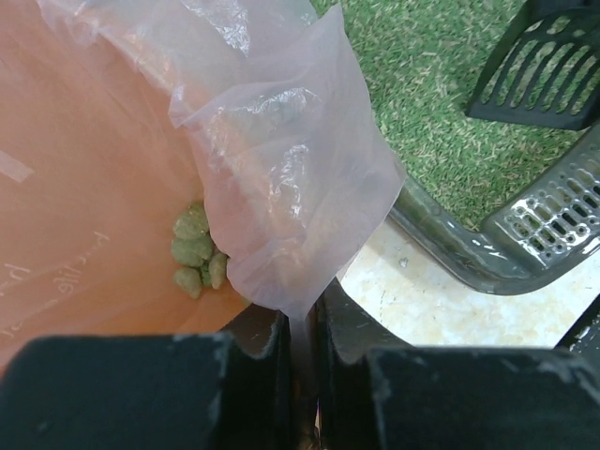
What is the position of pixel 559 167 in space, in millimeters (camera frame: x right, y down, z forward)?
(193, -44, 275)

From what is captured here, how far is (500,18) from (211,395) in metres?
0.38

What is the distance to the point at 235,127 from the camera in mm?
96

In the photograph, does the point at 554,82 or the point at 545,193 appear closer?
the point at 554,82

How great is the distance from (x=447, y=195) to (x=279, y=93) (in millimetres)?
272

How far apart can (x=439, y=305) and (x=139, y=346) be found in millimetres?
354

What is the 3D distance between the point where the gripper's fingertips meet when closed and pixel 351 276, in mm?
211

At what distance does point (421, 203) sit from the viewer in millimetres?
263

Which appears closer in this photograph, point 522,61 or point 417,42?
point 522,61

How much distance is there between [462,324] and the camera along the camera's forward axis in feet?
1.15

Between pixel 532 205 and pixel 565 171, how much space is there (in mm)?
36

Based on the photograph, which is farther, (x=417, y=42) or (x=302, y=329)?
(x=417, y=42)

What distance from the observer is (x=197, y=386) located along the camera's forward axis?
0.03 m

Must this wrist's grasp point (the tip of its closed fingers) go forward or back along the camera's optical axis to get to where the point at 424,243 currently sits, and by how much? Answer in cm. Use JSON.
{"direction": "forward", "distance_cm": 13.3}

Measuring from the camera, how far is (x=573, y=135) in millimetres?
306

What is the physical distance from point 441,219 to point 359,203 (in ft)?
0.56

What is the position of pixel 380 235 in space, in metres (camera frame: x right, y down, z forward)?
(0.072, 0.010, 0.351)

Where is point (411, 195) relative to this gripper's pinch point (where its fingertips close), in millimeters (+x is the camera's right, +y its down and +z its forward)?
(75, -41, 114)

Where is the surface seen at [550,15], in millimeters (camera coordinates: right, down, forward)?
(139, -118, 204)

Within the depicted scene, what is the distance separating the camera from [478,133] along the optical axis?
0.31m

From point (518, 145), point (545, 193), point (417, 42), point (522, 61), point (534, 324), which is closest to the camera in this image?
point (522, 61)

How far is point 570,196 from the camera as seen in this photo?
273mm

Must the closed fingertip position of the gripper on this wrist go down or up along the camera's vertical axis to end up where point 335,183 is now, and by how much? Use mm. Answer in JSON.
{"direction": "up", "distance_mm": 32}

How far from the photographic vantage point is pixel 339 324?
86mm

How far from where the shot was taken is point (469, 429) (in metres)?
0.03

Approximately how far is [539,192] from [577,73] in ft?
0.28

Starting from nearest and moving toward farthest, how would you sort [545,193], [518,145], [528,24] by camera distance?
[528,24] < [545,193] < [518,145]
